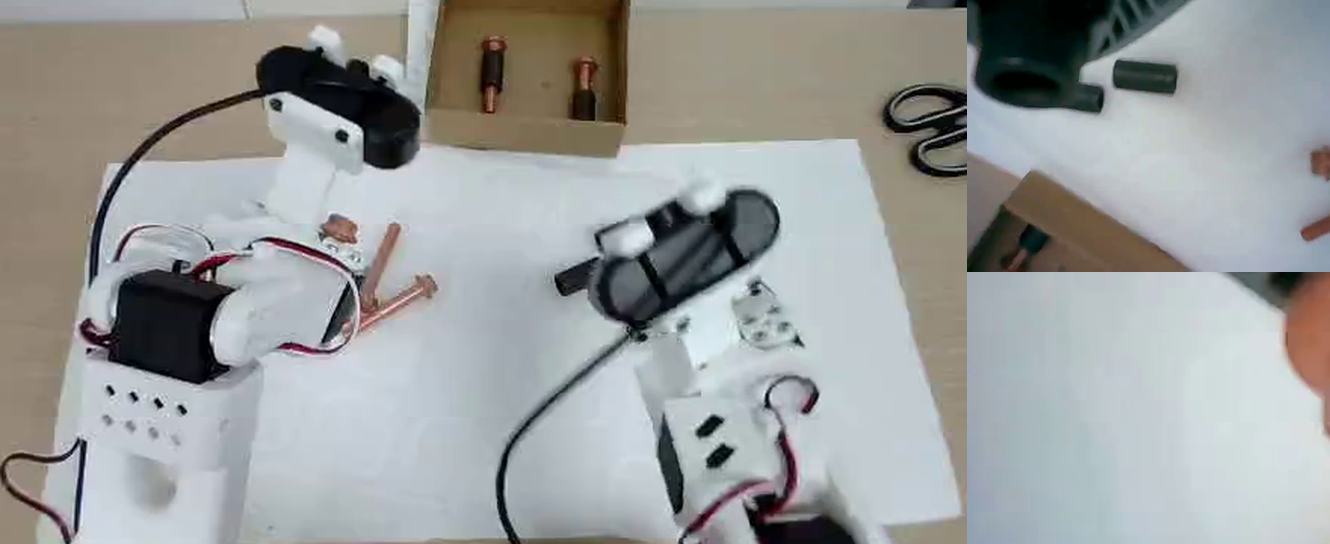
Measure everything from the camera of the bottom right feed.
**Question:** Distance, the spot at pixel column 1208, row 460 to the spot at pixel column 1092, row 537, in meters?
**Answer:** 0.068 meters

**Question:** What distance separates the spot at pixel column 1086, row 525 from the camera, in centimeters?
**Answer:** Maybe 31.7 centimeters.

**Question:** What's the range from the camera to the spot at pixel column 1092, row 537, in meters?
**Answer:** The camera is 0.315 meters from the spot at pixel column 1092, row 537.

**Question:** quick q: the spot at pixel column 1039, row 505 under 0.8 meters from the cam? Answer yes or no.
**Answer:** Yes.

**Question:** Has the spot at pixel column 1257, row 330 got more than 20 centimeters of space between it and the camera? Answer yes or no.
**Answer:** Yes.

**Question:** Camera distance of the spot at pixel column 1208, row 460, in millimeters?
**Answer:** 309 millimeters, roughly.

